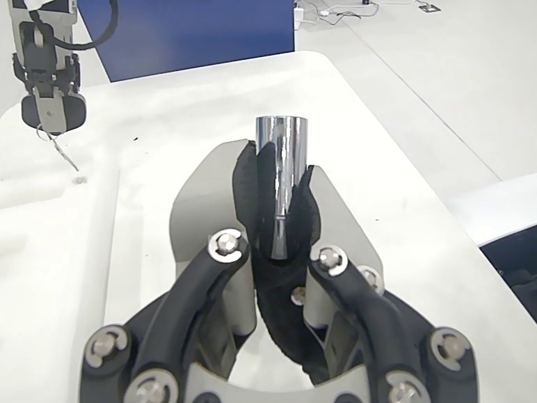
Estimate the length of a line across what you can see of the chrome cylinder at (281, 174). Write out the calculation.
True span ~ 5.2 cm
Edge pixels: (281, 116), (281, 259)
Apparent span = 259 - 116 = 143 px
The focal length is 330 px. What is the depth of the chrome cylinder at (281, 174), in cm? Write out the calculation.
Depth = focal length * true span / apparent span = 330 * 5.2 / 143 = 12.0 cm
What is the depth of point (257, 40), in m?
0.677
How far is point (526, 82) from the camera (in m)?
1.720
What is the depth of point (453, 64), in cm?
186.9
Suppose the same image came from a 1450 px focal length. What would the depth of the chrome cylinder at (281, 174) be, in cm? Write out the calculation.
Depth = focal length * true span / apparent span = 1450 * 5.2 / 143 = 52.7 cm
